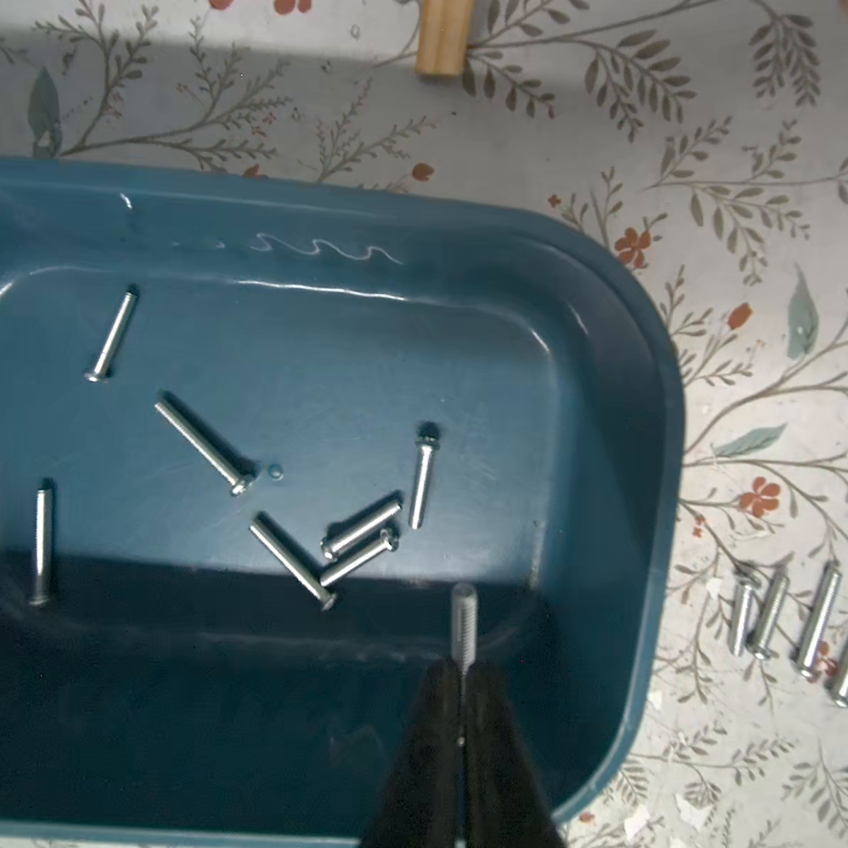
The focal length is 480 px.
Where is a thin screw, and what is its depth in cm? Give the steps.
Pixel: (240, 481)
Endpoints: (154, 404), (245, 488)
Size in pixels = √((245 - 154)² + (488 - 404)²) = 124 px
Actual size ≈ 4.3 cm
Distance = focal length · actual size / size in pixels = 480 · 4.3 / 124 = 16.6 cm
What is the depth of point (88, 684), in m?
0.173
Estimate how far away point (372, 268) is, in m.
0.163
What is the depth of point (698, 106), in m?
0.170
